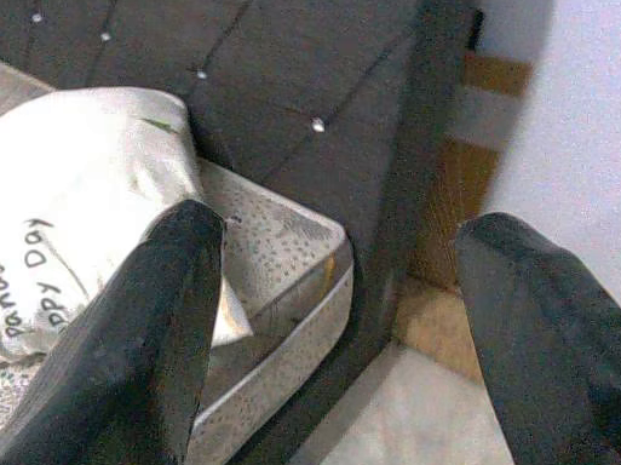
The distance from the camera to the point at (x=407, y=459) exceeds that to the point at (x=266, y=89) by 129 mm.
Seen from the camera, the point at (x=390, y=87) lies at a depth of 647 mm.
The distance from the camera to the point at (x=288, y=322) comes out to 681 mm.
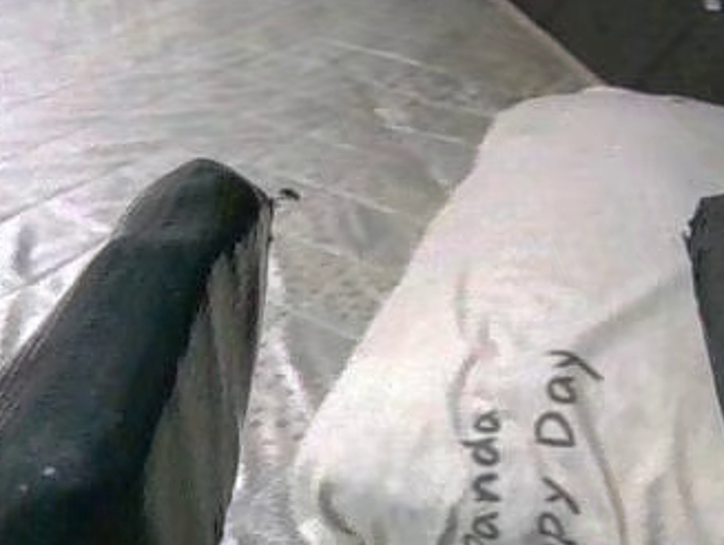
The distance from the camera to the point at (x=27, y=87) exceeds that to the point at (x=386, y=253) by 236 mm.
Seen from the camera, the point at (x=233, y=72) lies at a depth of 1136 mm.
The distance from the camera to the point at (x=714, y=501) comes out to 459 mm.
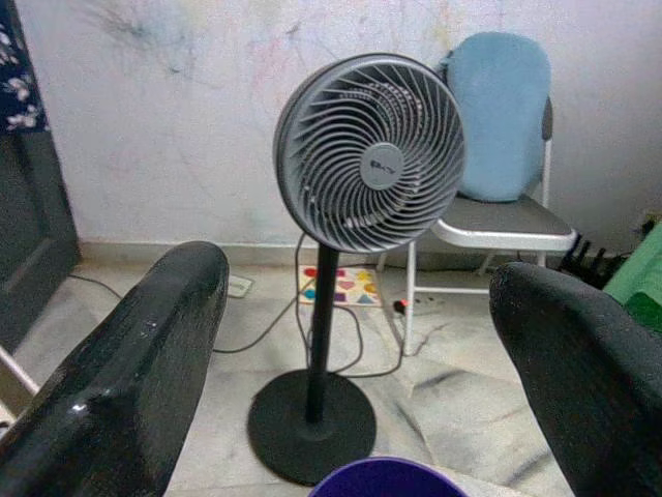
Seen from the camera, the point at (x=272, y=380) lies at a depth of 991 mm.
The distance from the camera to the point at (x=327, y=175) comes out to 519 mm.
